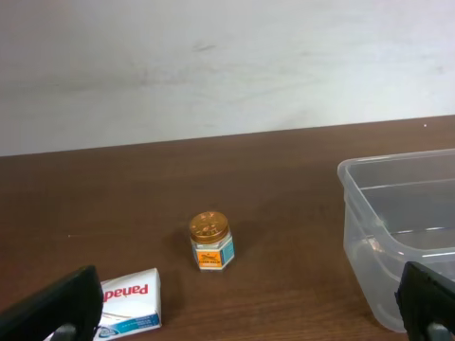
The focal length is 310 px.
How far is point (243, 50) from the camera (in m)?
0.547
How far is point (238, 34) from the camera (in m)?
0.533
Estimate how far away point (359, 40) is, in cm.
55.2
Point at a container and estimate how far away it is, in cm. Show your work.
Location: (209, 226)
Edges: (206, 212), (217, 270)
Size in the image = √((217 − 206)² + (270 − 212)²) = 59 px
Actual size ≈ 6.0 cm
Depth = focal length × actual size ÷ size in the image = 310 × 6.0 ÷ 59 = 31.5 cm
